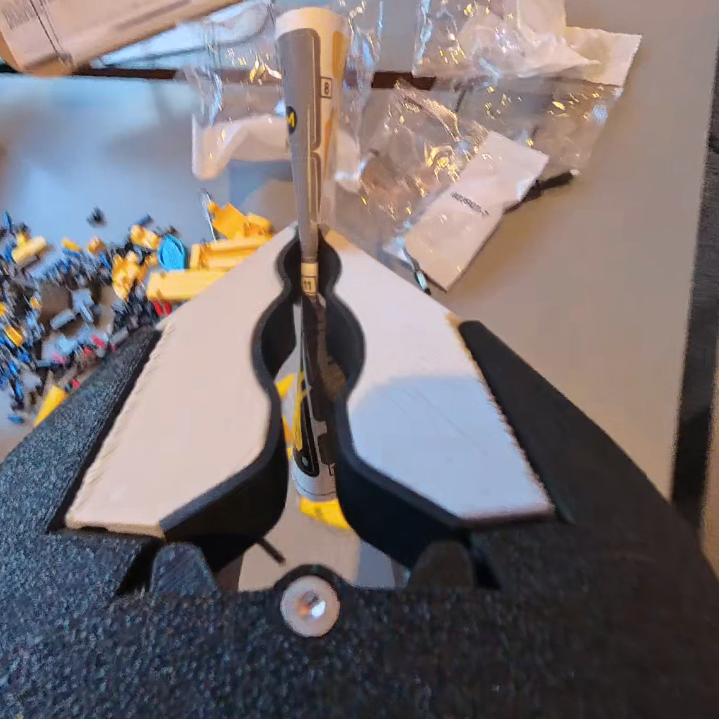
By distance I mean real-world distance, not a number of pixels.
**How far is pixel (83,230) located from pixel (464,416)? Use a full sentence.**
The straight-line distance between pixel (83,230) and pixel (464,416) is 503 millimetres.

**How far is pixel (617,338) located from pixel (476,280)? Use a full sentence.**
The straight-line distance between pixel (617,338) and pixel (476,280) is 93 millimetres.

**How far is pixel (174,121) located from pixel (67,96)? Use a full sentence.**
The straight-line distance between pixel (174,121) and pixel (67,96) is 177 millimetres.

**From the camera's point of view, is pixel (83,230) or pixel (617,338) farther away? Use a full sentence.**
Ranking pixel (617,338) and pixel (83,230) by depth, the farther comes out as pixel (83,230).

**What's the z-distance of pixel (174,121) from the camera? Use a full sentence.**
From the lens, pixel (174,121) is about 475 millimetres away.

